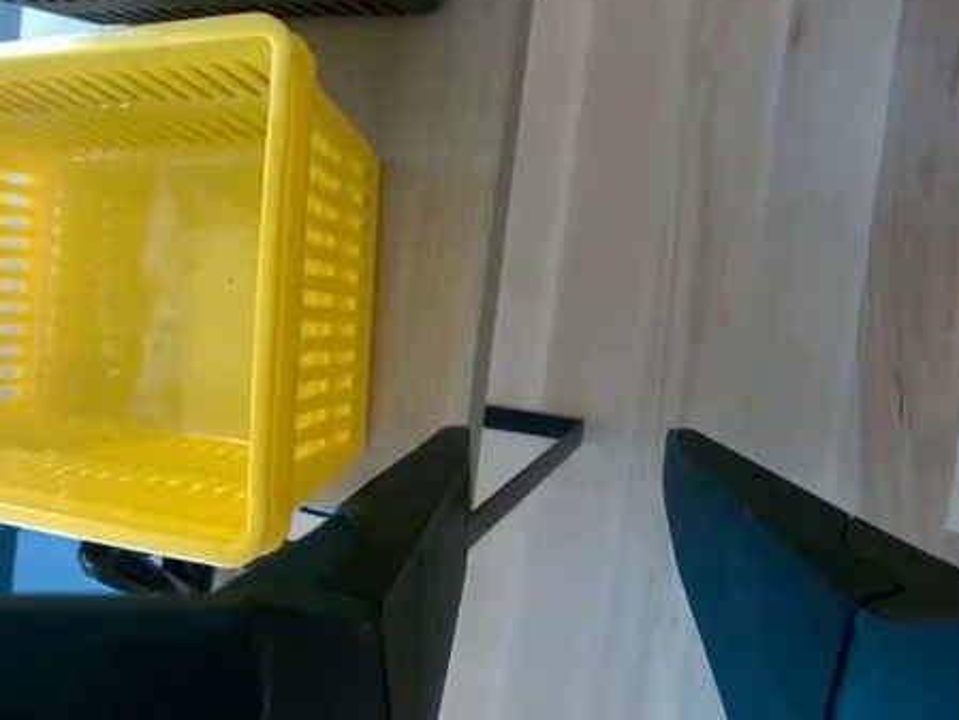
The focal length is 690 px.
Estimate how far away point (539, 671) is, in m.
0.339
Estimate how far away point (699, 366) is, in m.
0.318
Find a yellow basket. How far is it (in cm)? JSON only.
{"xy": [107, 186], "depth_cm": 22.9}
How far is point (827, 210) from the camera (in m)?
0.302
